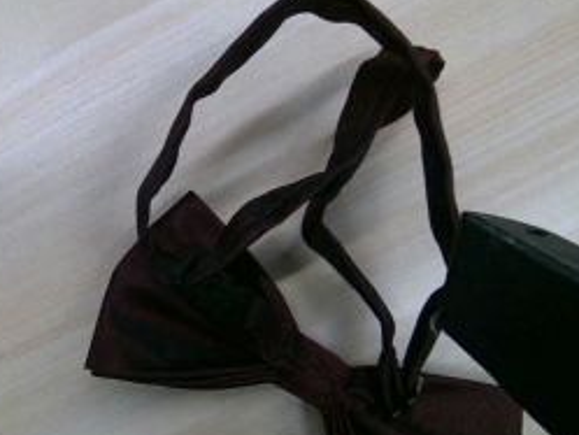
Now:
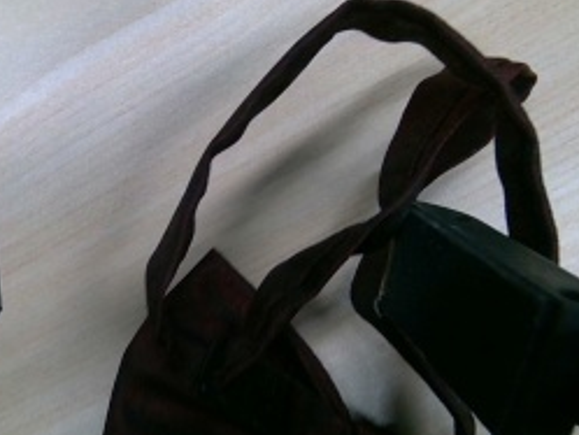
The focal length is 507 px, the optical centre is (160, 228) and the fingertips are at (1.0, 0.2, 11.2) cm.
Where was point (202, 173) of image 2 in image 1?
[184, 113]
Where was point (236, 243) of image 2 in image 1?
[210, 190]
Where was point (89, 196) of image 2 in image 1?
[90, 150]
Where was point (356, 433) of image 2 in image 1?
[300, 336]
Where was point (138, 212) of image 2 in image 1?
[130, 164]
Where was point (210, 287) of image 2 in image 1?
[188, 220]
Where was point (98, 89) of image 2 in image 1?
[99, 66]
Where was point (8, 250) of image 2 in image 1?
[19, 194]
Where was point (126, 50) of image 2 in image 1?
[123, 35]
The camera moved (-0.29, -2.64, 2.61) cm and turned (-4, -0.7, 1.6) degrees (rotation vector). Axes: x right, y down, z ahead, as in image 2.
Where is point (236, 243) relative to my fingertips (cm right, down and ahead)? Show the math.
In image 1: (210, 190)
Lens distortion: small
Without the rotation = (210, 190) rotated by (4, 0.7, -1.6) degrees = (215, 153)
Disparity in y = 153 - 243 = -90 px
Pixels from centre = 153 - 228 = -75 px
Depth = (focal length · move down - pixels from centre · move ahead) / disparity = (507 · (-2.64) - (-75) · 2.61) / (-90) = (-1338.48 - (-195.75)) / (-90) = -1142.73 / (-90) = 12.7 cm
Right of the camera = (x - centre x) · depth / focal length = (236 - 160) · 12.7 / 507 = 1.9 cm
Down from the camera = (y - centre y) · depth / focal length = (243 - 228) · 12.7 / 507 = 0.4 cm
Offset = (right, down, depth) - fingertips = (1.9, 0.4, 12.7) - (1.0, 0.2, 11.2) = (0.9, 0.2, 1.5) cm
Would closing now pinch that exact spot? maybe
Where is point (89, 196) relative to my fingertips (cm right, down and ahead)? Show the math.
In image 1: (90, 150)
Lens distortion: small
Without the rotation = (90, 150) rotated by (4, 0.7, -1.6) degrees = (93, 115)
Disparity in y = 115 - 196 = -81 px
Pixels from centre = 115 - 228 = -113 px
Depth = (focal length · move down - pixels from centre · move ahead) / disparity = (507 · (-2.64) - (-113) · 2.61) / (-81) = (-1338.48 - (-294.93)) / (-81) = -1043.55 / (-81) = 12.9 cm
Right of the camera = (x - centre x) · depth / focal length = (89 - 160) · 12.9 / 507 = -1.8 cm
Down from the camera = (y - centre y) · depth / focal length = (196 - 228) · 12.9 / 507 = -0.8 cm
Offset = (right, down, depth) - fingertips = (-1.8, -0.8, 12.9) - (1.0, 0.2, 11.2) = (-2.8, -1.0, 1.7) cm
Would closing now pinch that exact spot? no
